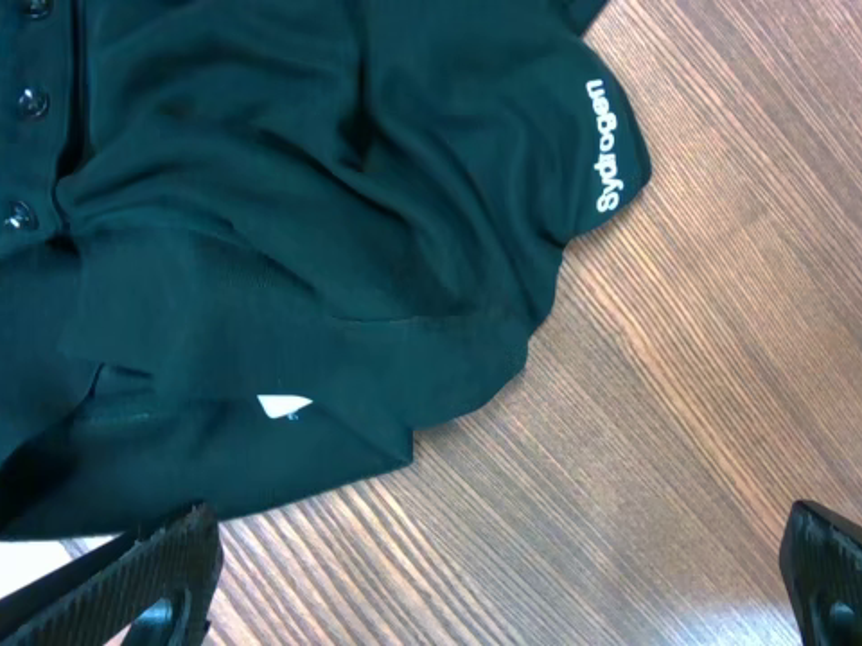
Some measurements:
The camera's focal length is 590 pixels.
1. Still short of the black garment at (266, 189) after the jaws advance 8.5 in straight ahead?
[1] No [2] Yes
[1]
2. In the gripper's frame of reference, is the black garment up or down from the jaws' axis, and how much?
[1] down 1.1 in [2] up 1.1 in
[2]
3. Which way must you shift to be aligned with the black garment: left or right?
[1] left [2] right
[1]
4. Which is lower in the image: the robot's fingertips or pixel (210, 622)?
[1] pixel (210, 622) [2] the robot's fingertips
[1]
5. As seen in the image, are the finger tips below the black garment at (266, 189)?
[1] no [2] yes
[2]
